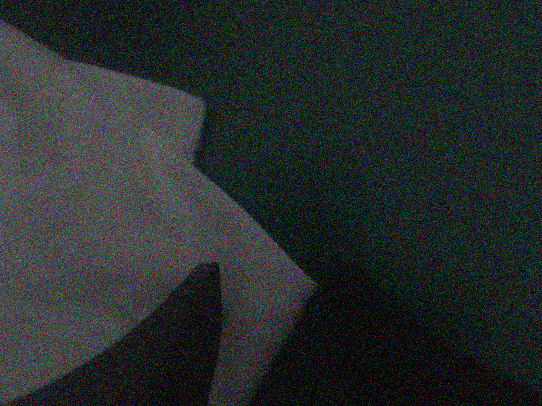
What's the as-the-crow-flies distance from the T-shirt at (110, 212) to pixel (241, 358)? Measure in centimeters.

roughly 6.0 cm

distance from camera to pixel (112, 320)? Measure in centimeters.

12.7 cm.

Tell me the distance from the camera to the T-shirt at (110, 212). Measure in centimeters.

Depth: 13.2 cm.

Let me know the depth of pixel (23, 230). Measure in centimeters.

13.4 cm or so.

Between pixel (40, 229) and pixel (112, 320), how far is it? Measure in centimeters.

That's roughly 3.7 cm.

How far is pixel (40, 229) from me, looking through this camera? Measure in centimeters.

Its depth is about 13.2 cm.

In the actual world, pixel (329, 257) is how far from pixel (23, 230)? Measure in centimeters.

roughly 9.8 cm

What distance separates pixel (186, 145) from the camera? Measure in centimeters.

The depth is 14.0 cm.

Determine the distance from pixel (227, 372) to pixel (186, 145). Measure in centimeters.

Estimated: 7.3 cm.

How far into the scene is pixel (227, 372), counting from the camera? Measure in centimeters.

Somewhere near 12.8 cm.

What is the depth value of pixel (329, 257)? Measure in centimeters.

Roughly 13.7 cm from the viewpoint.

